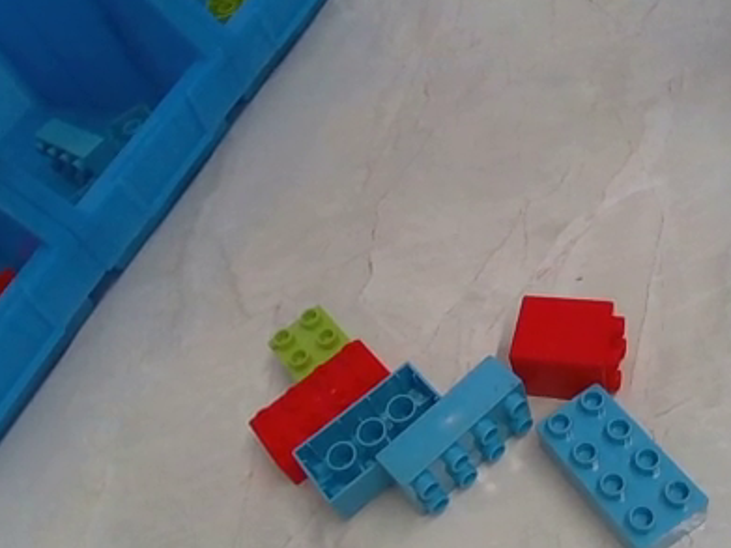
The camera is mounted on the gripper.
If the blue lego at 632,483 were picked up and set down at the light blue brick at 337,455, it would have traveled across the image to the left.
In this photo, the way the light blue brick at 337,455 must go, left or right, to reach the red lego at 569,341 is right.
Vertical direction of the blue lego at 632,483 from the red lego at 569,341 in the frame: down
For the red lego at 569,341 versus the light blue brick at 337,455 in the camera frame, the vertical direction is up.
